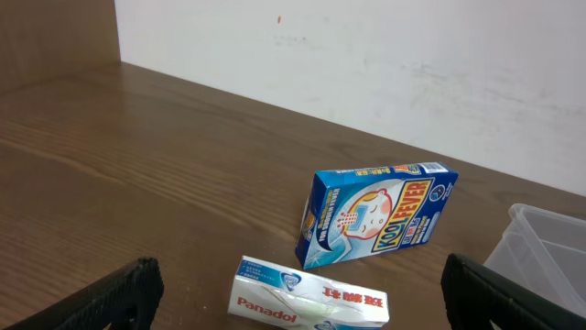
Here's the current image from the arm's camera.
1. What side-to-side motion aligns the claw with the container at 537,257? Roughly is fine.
20 centimetres to the right
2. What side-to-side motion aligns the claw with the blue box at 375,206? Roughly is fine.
8 centimetres to the right
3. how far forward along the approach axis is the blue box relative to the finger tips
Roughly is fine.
17 centimetres
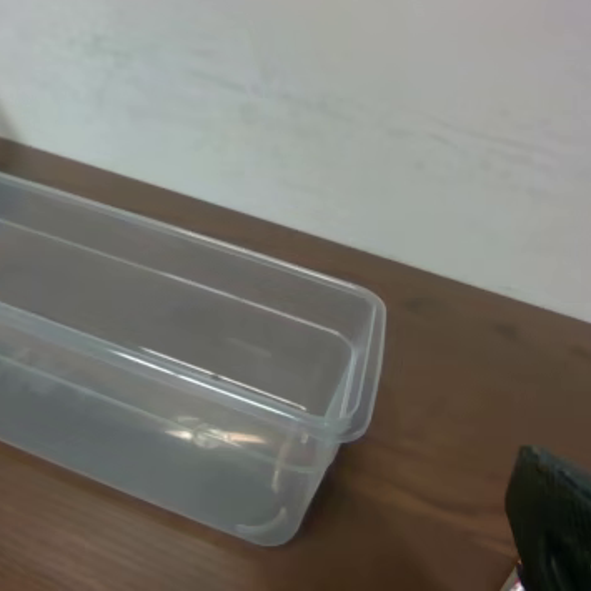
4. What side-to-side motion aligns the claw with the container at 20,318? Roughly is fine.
10 centimetres to the left
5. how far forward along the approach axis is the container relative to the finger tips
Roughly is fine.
14 centimetres
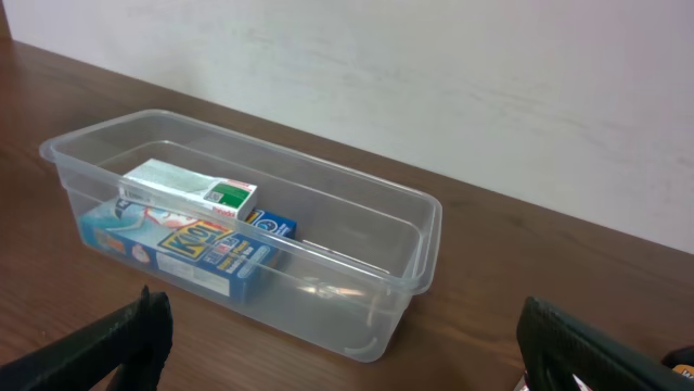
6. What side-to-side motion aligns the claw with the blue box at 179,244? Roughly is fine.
14 centimetres to the left
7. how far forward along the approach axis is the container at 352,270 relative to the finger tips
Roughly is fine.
11 centimetres
